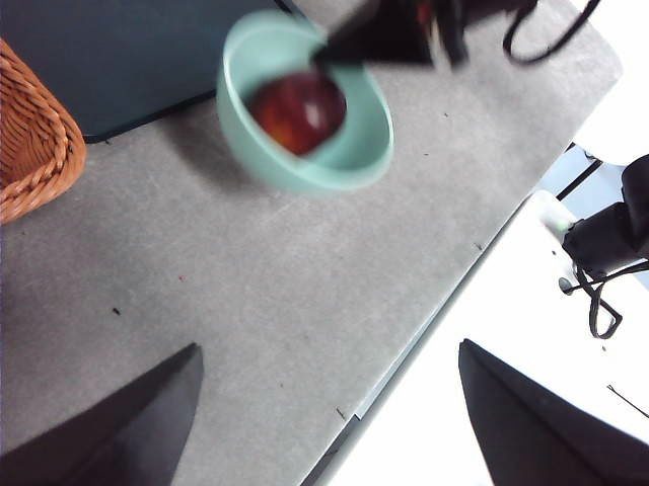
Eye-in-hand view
Question: Say the move that gets the fingers lined up with the basket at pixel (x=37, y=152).
A: left by 163 mm and down by 29 mm B: left by 163 mm and up by 29 mm C: right by 163 mm and down by 29 mm D: right by 163 mm and up by 29 mm
Answer: B

Question: How far is the green bowl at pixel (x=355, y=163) laterally from where the fingertips are?
Answer: Right by 16 mm

Question: What vertical offset, in the gripper frame, lies between the plum and the gripper's approach axis?
A: up by 47 mm B: down by 47 mm
Answer: A

Question: How far forward along the gripper's axis does the green bowl sit relative to the gripper's fingertips?
A: 397 mm B: 84 mm C: 141 mm D: 237 mm
Answer: D

Question: Relative to my gripper, is the plum on the left or the right?
A: right B: left
Answer: B

Question: How deep is the basket relative to the fingertips, in the gripper's pointing direction?
A: 150 mm B: 69 mm
Answer: A

Question: Looking at the wrist camera feed, what's the up/down separation between the green bowl and the gripper's pointing line?
Answer: Up by 7 mm

Question: What forward advance puts the fingertips level with the plum?
A: 343 mm B: 546 mm C: 215 mm
Answer: C

